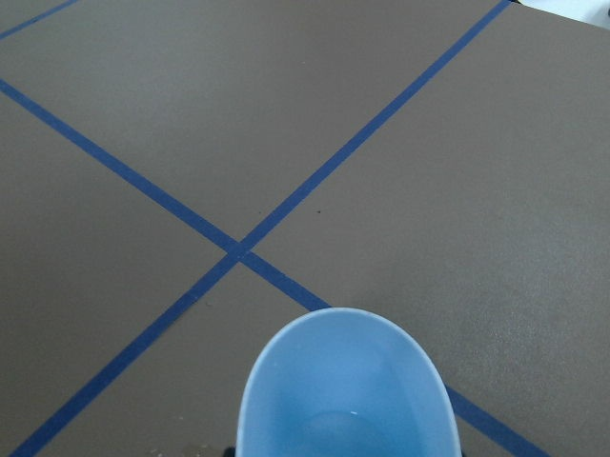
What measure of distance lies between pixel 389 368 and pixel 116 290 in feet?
0.59

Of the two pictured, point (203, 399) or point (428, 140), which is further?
point (428, 140)

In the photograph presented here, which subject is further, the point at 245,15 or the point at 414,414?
the point at 245,15

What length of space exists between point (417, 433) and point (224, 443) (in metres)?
0.10

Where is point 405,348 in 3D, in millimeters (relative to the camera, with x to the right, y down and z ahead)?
(35, 43, 155)

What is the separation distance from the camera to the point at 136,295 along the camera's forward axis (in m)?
0.27

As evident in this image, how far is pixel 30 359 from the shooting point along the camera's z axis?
0.24 meters

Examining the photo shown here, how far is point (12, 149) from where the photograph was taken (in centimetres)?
35.1

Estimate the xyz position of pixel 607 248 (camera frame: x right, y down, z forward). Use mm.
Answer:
(187, 14, 271)

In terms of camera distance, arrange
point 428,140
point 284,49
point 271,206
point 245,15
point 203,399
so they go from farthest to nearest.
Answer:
point 245,15 → point 284,49 → point 428,140 → point 271,206 → point 203,399

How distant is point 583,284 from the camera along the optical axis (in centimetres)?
25.7

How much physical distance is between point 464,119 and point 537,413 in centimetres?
22.2

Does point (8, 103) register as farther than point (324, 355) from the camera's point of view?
Yes

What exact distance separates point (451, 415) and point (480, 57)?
1.154ft

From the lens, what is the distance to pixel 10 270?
0.921 ft

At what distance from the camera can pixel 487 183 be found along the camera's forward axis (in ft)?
1.01

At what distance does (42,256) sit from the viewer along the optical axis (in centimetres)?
28.6

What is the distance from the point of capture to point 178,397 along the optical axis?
0.23 meters

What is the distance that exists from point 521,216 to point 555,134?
9.1 centimetres

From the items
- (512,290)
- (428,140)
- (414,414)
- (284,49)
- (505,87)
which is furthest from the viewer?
(284,49)

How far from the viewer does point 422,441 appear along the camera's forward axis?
15.9 cm

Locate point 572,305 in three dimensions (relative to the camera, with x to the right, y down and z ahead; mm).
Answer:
(152, 45, 249)

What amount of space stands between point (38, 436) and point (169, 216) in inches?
5.72
